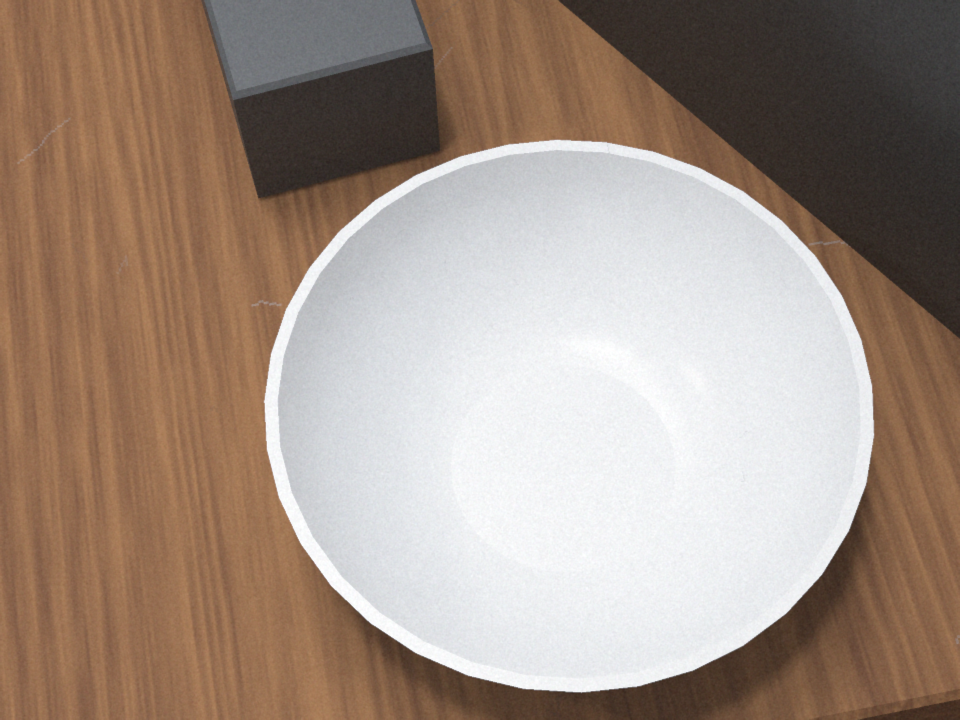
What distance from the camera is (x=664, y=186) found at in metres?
0.427

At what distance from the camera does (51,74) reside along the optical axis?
49.7 cm

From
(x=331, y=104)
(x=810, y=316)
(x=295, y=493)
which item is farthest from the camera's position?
(x=331, y=104)

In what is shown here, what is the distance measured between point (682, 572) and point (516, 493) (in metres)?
0.047

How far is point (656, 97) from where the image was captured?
48.9 centimetres

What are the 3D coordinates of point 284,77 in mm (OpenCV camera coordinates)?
(-50, -73, 433)

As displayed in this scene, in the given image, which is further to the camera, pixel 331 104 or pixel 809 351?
pixel 331 104

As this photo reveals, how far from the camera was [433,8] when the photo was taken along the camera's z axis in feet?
1.656

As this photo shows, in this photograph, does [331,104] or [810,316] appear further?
[331,104]

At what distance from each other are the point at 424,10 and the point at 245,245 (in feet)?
0.309

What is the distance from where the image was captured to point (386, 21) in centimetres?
44.0

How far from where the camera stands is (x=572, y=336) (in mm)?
449

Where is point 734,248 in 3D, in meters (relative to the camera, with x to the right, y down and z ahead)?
(0.064, -0.028, 0.426)

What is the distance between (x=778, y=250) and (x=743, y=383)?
0.037 m

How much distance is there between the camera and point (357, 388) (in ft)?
1.401

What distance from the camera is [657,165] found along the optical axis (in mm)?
424
